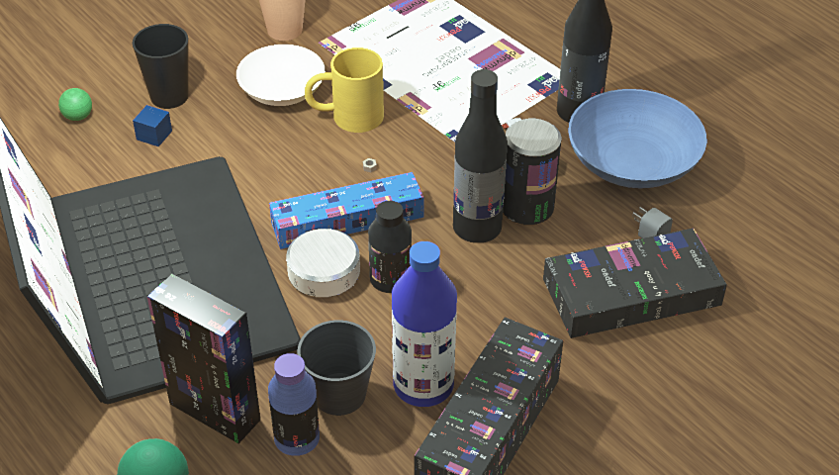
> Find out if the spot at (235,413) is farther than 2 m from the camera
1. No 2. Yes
1
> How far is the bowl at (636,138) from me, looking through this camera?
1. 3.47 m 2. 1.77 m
2
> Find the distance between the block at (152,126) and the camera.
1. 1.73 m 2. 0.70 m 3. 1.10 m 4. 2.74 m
1
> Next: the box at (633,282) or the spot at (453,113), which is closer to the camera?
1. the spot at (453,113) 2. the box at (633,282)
2
